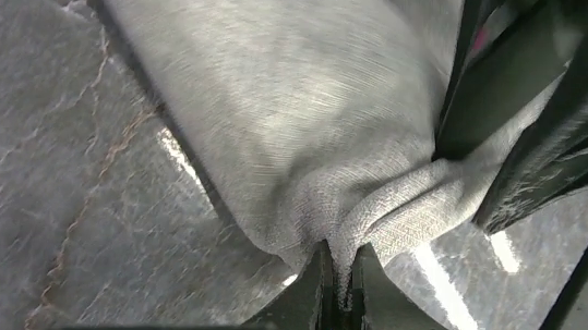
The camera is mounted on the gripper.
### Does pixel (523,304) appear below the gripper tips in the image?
Yes.

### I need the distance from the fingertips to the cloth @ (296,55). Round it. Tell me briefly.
Around 3 inches, I'd say.

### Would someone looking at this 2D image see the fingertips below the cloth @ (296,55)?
Yes.

